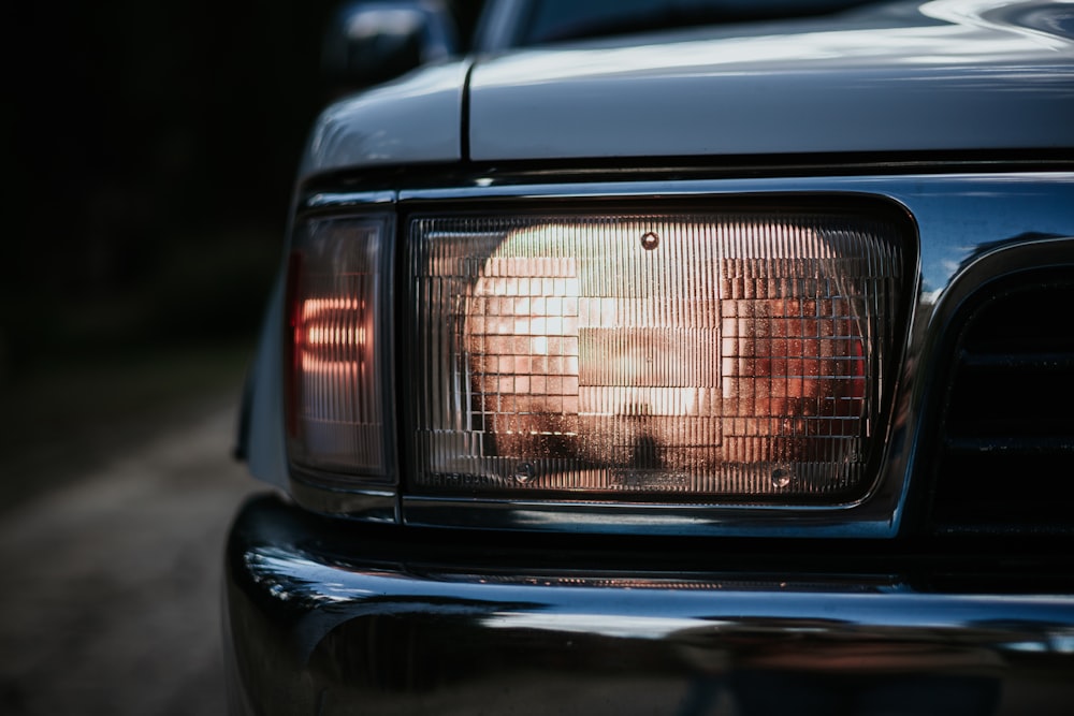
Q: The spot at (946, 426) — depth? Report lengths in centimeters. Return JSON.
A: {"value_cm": 82.9}
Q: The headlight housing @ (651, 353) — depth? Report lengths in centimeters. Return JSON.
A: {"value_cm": 83.7}
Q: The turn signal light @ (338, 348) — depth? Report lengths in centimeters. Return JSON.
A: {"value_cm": 87.8}
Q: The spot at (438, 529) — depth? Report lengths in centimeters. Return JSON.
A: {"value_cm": 87.2}
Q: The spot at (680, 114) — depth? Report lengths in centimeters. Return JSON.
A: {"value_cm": 83.1}
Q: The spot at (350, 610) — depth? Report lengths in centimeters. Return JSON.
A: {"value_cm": 80.8}
